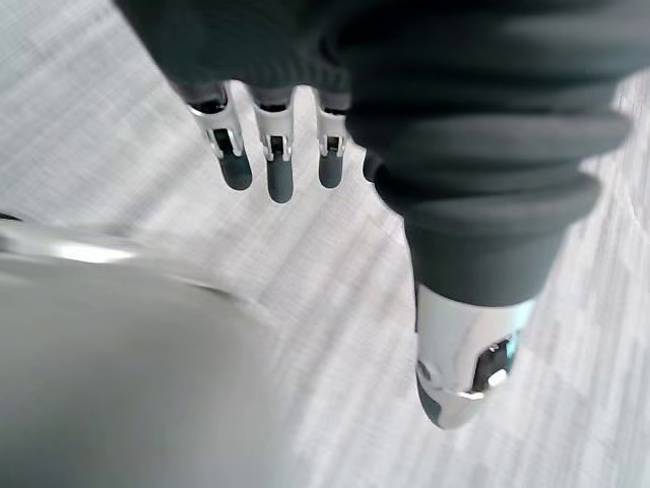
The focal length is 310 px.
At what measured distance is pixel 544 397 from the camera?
89.3 cm

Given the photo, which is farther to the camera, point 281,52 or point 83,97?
point 83,97

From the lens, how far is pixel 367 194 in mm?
716

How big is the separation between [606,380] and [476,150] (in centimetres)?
141.6

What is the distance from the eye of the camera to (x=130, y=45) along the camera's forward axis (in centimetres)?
54.7

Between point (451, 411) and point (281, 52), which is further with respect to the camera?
point (451, 411)

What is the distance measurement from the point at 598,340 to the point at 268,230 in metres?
1.18

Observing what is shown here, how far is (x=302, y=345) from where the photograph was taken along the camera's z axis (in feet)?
1.97

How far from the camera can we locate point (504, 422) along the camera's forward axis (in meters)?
0.81

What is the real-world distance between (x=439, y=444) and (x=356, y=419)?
0.787 feet

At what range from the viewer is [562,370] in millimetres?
941

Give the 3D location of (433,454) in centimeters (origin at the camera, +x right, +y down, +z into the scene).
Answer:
(23.3, 46.8, 70.3)

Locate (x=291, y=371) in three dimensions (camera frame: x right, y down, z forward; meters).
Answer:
(-0.077, 0.231, 0.588)

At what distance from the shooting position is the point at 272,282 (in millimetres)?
592

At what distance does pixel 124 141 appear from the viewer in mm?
522

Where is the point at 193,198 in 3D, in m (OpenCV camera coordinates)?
(-0.250, -0.095, 0.553)

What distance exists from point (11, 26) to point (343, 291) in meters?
0.72

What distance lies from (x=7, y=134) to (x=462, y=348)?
0.68 m

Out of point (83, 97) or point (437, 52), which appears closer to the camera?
point (437, 52)

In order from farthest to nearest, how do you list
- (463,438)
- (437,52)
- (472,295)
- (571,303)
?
(571,303)
(463,438)
(472,295)
(437,52)

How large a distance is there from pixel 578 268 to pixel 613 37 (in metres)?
1.29

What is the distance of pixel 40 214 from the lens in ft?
1.51

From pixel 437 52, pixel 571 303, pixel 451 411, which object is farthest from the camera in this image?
pixel 571 303
